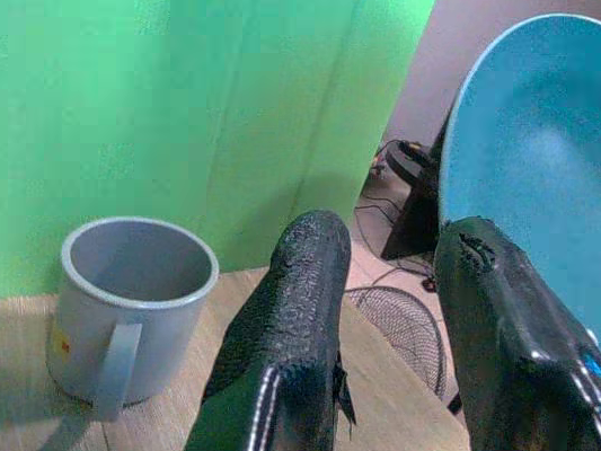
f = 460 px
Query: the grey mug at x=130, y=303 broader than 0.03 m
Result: Yes
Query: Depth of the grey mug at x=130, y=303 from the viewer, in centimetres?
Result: 24.6
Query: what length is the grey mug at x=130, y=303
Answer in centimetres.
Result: 11.6
